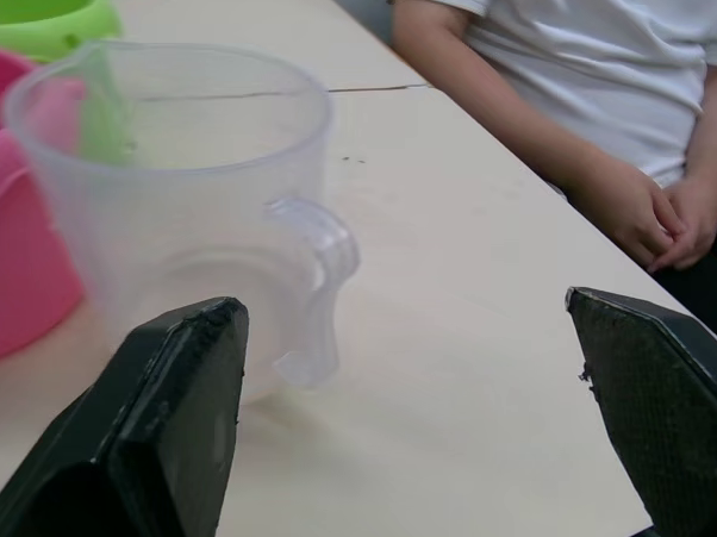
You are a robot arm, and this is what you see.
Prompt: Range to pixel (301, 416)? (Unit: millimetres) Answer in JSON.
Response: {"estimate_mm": 172}

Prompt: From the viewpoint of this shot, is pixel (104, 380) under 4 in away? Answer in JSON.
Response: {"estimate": true}

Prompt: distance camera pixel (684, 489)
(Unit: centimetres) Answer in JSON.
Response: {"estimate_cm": 6.4}

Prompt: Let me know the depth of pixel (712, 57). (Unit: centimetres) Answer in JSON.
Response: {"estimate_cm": 62.1}

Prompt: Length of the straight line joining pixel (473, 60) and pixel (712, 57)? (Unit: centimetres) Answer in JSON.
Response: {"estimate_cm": 33.9}

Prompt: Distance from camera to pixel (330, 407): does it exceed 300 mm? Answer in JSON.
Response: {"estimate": false}

